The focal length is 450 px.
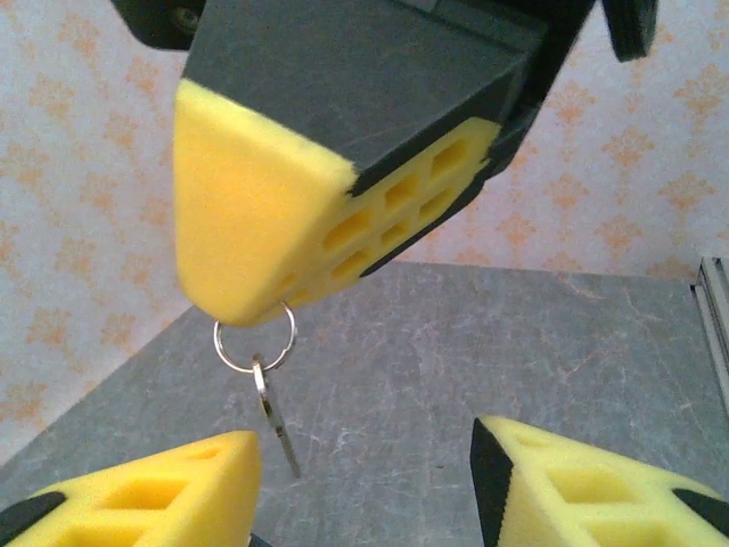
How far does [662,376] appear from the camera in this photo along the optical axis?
17.63 inches

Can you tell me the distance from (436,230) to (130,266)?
48.4 cm

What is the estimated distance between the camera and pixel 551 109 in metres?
0.588

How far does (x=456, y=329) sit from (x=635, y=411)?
21.3 centimetres

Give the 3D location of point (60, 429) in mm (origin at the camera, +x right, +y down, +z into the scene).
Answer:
(-364, 189, 542)

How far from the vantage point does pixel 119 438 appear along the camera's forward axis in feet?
1.681

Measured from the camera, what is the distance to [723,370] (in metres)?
0.439

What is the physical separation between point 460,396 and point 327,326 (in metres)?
0.223

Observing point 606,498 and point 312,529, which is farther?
point 312,529

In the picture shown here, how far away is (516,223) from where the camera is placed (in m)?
0.691

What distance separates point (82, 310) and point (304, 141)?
0.654 m

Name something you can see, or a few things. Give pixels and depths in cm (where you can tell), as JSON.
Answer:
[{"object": "grey table", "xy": [547, 353], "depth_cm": 50.6}, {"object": "key ring", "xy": [252, 343]}]

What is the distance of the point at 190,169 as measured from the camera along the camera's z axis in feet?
0.241

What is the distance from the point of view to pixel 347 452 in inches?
17.28

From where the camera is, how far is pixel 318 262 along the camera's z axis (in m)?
0.082

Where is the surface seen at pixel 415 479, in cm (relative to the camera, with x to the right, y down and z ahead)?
(5.1, 18.4, 40.2)

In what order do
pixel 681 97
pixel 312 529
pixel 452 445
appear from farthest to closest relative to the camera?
pixel 681 97 → pixel 452 445 → pixel 312 529

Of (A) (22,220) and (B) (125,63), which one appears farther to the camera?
(B) (125,63)
